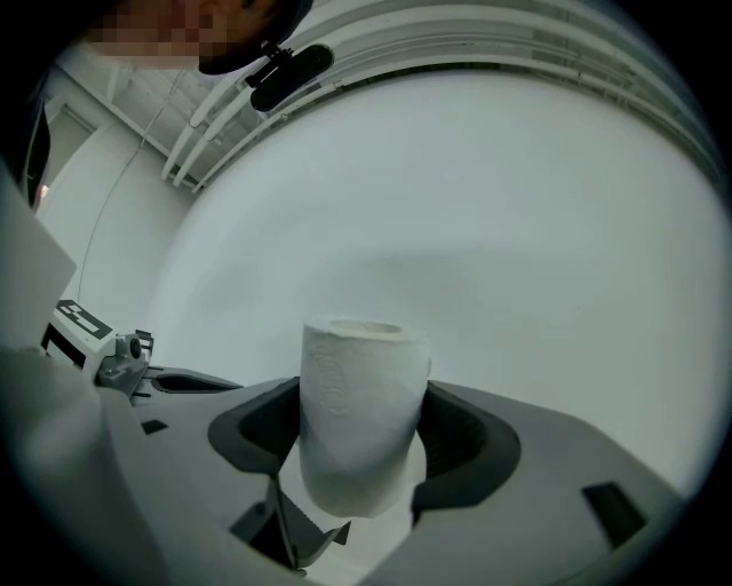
Checking the toilet paper roll at (359, 406) against pixel (275, 366), the one with less depth is the toilet paper roll at (359, 406).
Of pixel (257, 267) and pixel (424, 179), the camera is closer to pixel (424, 179).
Along the camera's viewing axis, pixel (296, 346) is 20 cm out.
Looking through the camera, pixel (343, 253) is about 22 cm away.
The segment joining pixel (438, 377) and the toilet paper roll at (359, 406) has a length of 10 cm.
